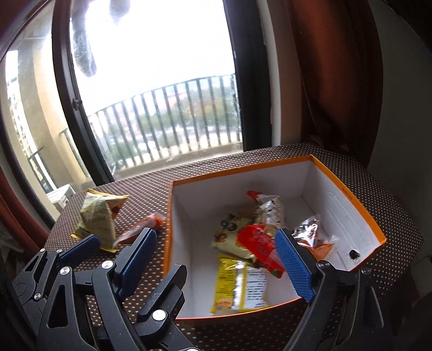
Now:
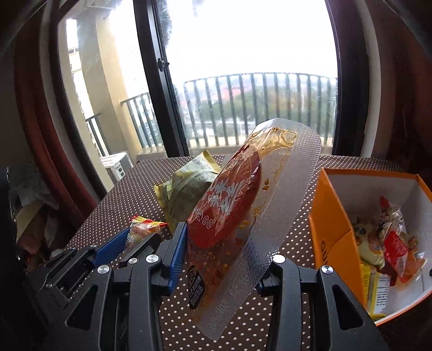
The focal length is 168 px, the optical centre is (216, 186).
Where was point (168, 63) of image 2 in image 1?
[81, 101]
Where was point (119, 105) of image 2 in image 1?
[58, 137]
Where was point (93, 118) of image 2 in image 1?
[36, 153]
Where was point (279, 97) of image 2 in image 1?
[180, 109]
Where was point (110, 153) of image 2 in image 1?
[57, 187]
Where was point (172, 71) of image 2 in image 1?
[86, 105]
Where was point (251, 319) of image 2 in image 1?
hidden
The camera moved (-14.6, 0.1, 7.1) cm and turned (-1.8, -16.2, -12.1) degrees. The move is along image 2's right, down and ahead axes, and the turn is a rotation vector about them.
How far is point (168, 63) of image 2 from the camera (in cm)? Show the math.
In image 1: (81, 101)
Lens distortion: too large to triangulate
Depth: about 51.8 cm
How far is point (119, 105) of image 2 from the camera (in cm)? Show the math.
In image 1: (58, 137)
Lens distortion: too large to triangulate
Depth: about 190.4 cm
